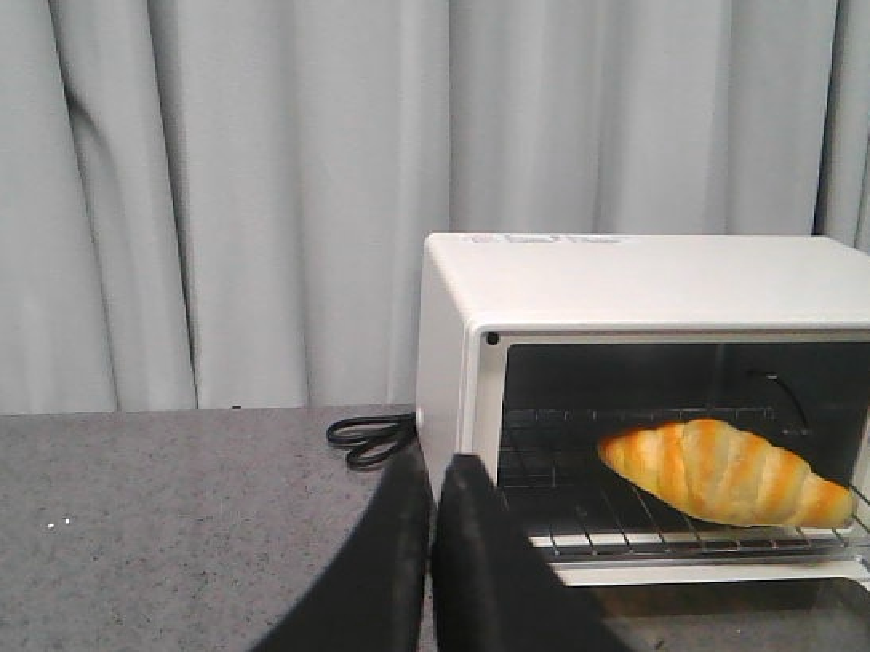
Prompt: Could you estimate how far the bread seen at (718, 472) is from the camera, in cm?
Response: 47.4 cm

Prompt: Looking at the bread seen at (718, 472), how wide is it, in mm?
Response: 61 mm

